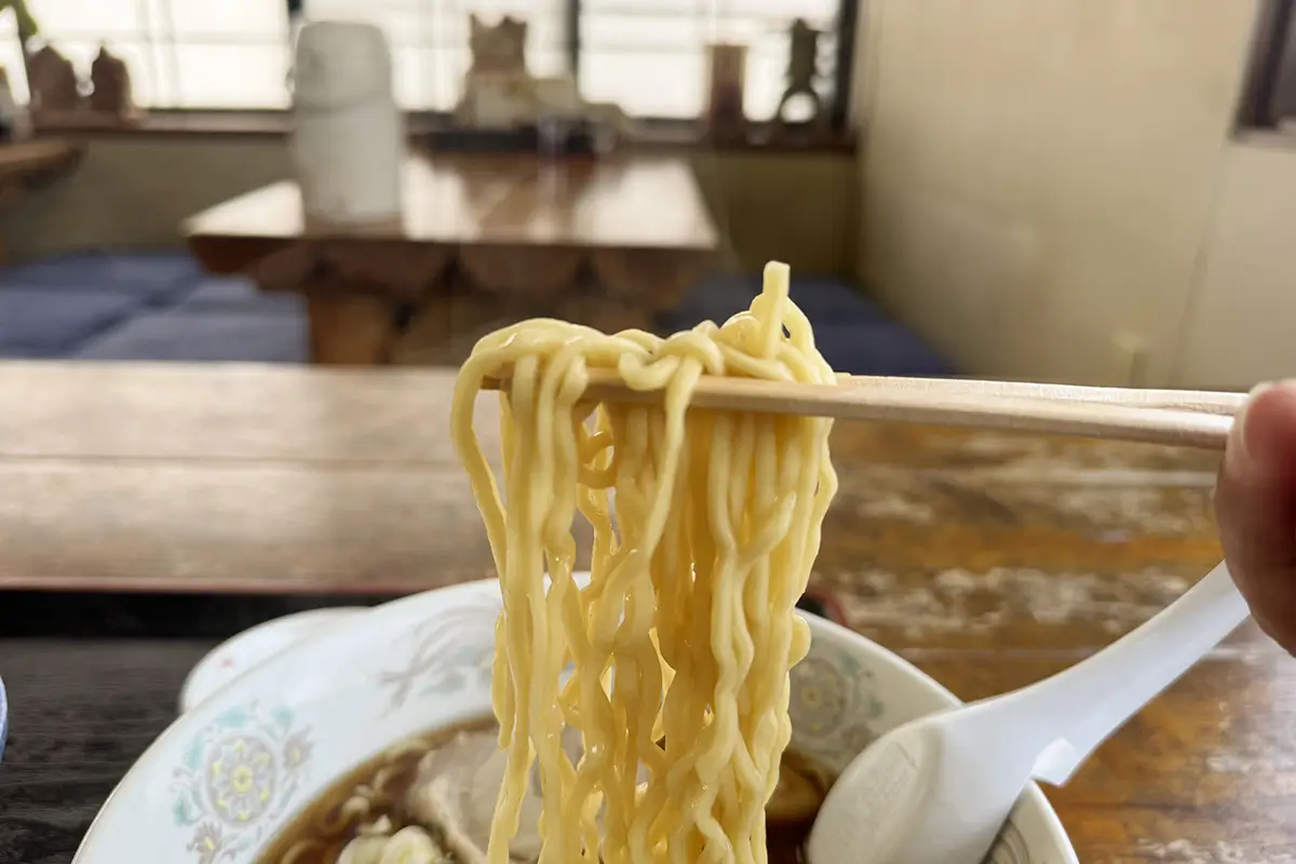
> Can you tell how far the pair of chopsticks at (x=967, y=407) is from the camera, in millimetres? Roughly is fine. Return JSON.
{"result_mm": 256}
> Is pixel (x=932, y=630) at a shallower depth than pixel (x=1272, y=496)? Return JSON.
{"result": false}
> From the viewpoint of this shot, is pixel (x=215, y=544) under 150 mm away? Return JSON.
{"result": false}
> I'm checking: pixel (x=83, y=705) further than 100 mm from the camera? Return JSON.
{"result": true}
